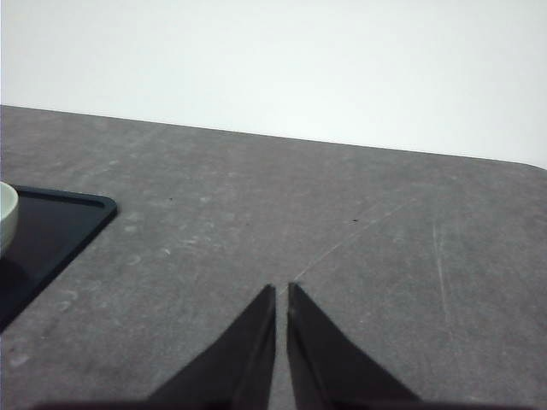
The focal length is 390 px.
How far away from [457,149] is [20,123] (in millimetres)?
767

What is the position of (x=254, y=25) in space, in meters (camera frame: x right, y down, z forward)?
(-0.044, -0.296, 0.642)

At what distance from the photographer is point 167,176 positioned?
1.731 feet

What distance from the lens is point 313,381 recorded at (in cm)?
7.6

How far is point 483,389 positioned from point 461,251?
7.30 inches

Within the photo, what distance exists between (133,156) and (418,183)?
1.413 feet

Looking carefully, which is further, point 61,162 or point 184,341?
point 61,162

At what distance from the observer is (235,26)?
0.645 meters

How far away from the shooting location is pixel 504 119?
67.8cm

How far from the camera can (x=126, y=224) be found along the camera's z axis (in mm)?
413

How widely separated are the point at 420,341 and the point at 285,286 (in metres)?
0.119

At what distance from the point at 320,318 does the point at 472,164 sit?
686mm

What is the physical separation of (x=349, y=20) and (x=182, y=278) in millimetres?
501

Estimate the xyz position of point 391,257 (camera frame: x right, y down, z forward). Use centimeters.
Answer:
(11.5, 5.6, 40.5)

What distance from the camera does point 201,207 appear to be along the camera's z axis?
0.459 metres

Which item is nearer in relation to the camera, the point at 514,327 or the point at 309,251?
the point at 514,327

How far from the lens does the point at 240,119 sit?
0.716 metres

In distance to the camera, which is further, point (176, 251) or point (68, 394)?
point (176, 251)

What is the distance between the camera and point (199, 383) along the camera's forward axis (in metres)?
0.072

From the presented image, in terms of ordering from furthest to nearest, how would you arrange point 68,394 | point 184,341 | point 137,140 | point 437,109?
point 437,109, point 137,140, point 184,341, point 68,394

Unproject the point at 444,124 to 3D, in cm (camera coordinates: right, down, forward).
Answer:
(29.0, -14.2, 69.1)

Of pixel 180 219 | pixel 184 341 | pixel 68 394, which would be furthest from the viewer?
pixel 180 219

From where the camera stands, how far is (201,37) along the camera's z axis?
658 millimetres
